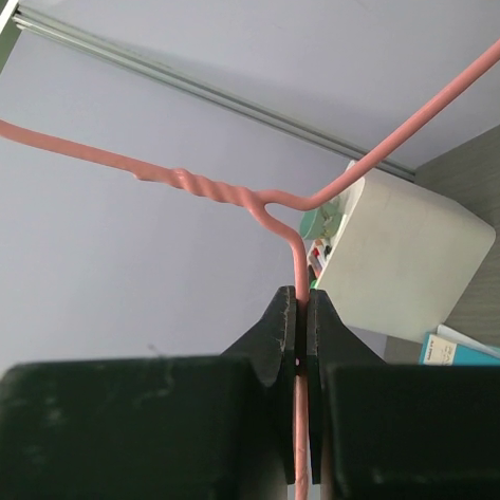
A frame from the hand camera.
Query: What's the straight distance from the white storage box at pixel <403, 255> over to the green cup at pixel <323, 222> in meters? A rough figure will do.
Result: 0.16
